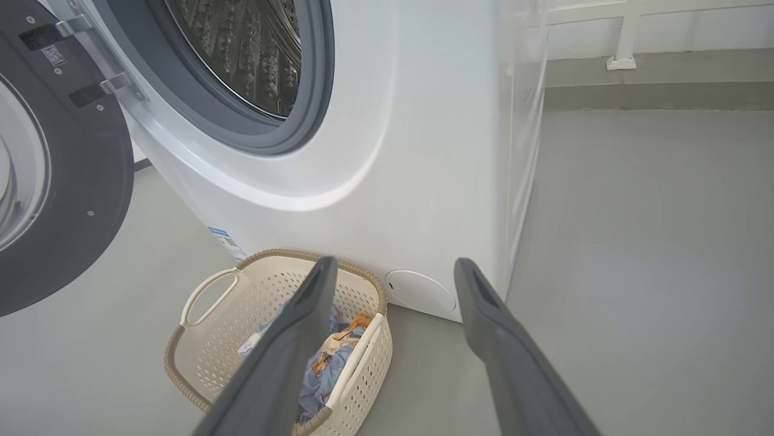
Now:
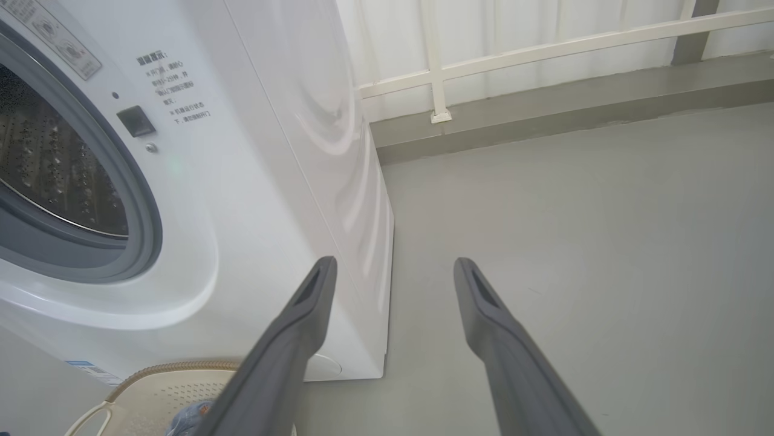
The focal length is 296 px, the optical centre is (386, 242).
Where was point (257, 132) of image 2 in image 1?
out of view
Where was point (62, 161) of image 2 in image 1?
[233, 42]
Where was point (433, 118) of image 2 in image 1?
[610, 64]
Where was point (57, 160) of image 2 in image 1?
[229, 39]
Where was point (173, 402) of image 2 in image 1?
[286, 288]
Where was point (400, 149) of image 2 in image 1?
[559, 94]
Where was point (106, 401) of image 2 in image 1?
[236, 267]
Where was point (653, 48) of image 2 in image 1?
out of view
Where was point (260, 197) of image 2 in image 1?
[465, 55]
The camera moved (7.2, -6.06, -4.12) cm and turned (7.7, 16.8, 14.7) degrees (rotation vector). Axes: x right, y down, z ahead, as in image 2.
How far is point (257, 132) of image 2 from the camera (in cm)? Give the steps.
Match in image 1: out of view, so can't triangulate
Depth ≈ 23.3 cm
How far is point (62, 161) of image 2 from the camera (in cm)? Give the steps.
Match in image 1: (233, 42)
Lens distortion: too large to triangulate
Depth ≈ 53.1 cm
